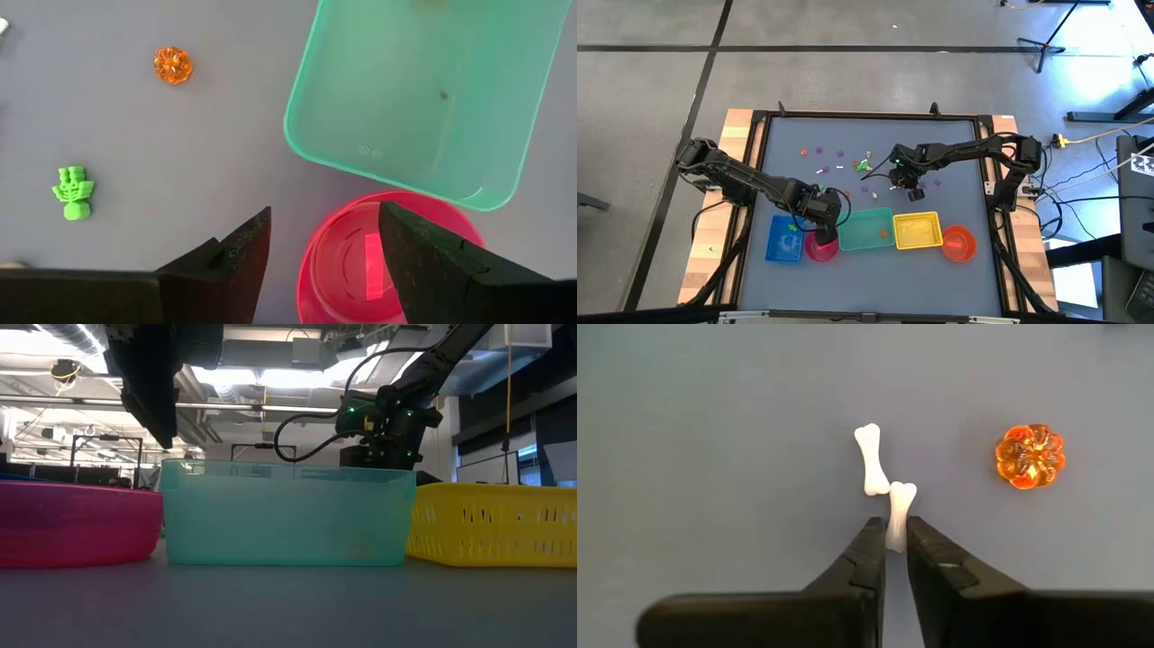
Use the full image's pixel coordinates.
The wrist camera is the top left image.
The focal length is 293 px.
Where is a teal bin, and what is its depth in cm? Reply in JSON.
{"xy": [424, 99], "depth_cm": 21.6}
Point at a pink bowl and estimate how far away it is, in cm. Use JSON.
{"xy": [356, 269], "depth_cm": 21.0}
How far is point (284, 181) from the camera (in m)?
0.209
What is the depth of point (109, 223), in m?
0.199
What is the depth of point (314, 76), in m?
0.208
